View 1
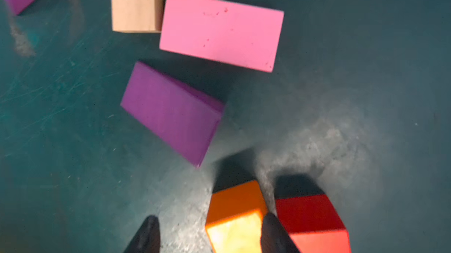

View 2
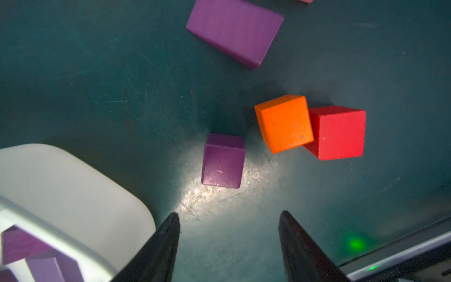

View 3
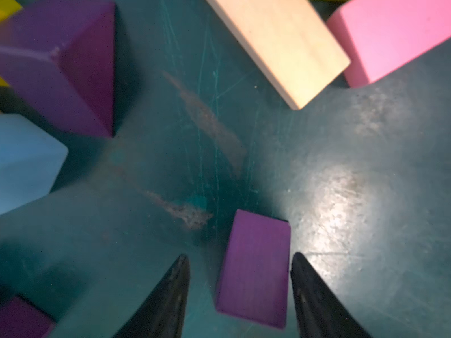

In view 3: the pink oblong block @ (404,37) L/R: Right
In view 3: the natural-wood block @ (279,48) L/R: Right
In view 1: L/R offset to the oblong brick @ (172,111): Left 1.8 cm
